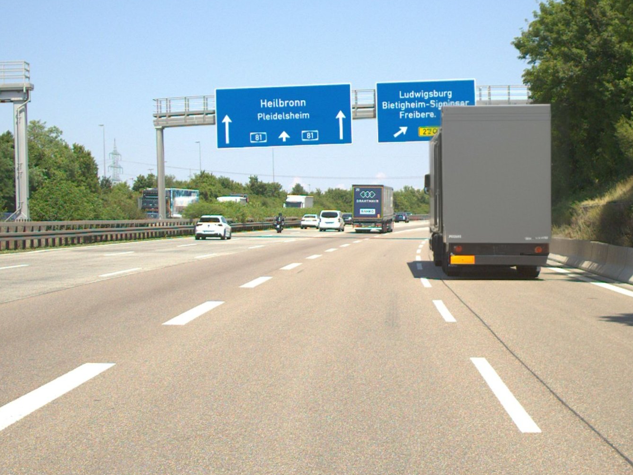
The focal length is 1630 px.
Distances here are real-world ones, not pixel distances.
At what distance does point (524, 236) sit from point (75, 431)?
1085 inches

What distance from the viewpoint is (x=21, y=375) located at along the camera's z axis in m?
15.5

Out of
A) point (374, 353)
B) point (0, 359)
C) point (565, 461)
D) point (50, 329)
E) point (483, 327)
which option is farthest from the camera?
point (483, 327)

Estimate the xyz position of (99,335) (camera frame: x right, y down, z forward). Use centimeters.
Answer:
(-271, 121, 2038)

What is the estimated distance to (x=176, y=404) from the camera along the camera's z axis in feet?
43.6

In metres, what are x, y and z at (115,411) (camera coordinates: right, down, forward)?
(-1.57, 1.35, 12.74)

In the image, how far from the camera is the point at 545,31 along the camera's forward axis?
69.2 m

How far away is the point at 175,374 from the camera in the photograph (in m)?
15.7

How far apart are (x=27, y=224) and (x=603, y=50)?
954 inches

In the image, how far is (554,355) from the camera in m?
18.3

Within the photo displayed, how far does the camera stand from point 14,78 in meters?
72.3

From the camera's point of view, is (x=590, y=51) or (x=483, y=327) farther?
(x=590, y=51)

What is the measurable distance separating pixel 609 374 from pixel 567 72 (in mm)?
51325

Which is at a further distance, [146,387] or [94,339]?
[94,339]

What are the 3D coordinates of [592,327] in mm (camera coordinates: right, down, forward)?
(3847, 1252, 22670)

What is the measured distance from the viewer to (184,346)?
19046mm

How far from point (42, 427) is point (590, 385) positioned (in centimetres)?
562

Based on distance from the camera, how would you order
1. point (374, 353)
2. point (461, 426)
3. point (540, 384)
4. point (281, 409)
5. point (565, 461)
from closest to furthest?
point (565, 461) → point (461, 426) → point (281, 409) → point (540, 384) → point (374, 353)

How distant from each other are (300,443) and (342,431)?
0.88m

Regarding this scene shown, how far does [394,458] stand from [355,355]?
296 inches

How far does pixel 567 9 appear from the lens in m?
67.2

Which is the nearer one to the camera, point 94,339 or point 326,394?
point 326,394

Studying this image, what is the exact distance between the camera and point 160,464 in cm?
1016
